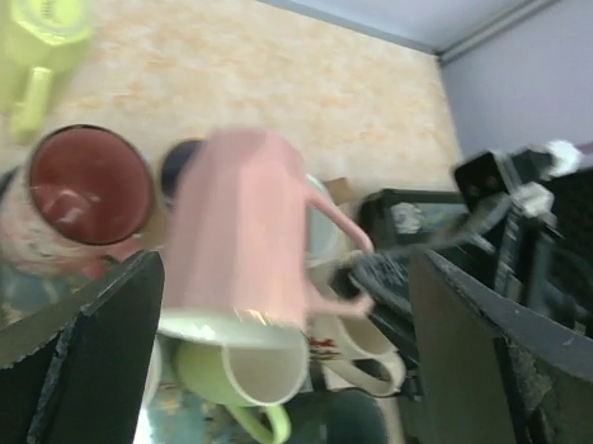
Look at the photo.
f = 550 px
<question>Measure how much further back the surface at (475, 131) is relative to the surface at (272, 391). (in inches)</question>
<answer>It's 20.7 inches farther away.</answer>
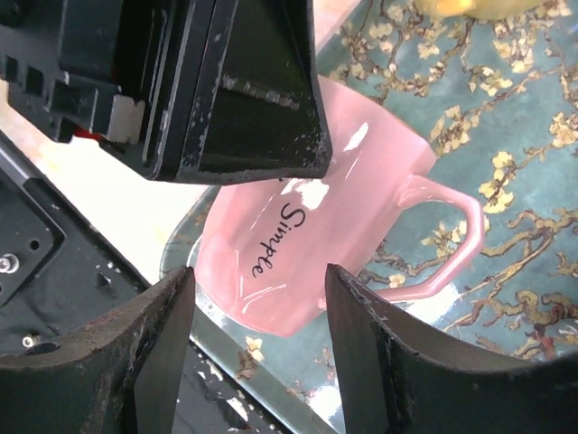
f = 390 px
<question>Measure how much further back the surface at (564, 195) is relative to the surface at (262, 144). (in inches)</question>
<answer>It's 4.1 inches farther away.</answer>
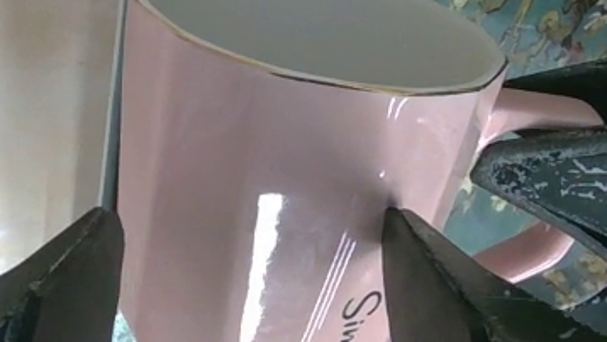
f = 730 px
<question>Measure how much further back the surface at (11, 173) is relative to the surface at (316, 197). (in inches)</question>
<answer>It's 1.9 inches farther away.</answer>
